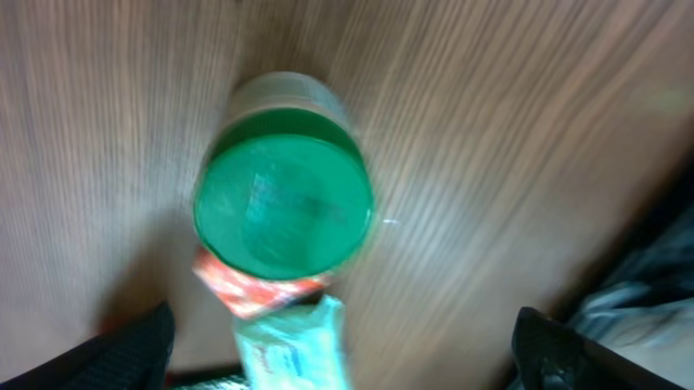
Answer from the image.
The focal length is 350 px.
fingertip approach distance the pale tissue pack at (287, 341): 114 millimetres
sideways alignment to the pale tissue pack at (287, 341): left: 41 millimetres
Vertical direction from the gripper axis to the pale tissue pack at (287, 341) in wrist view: down
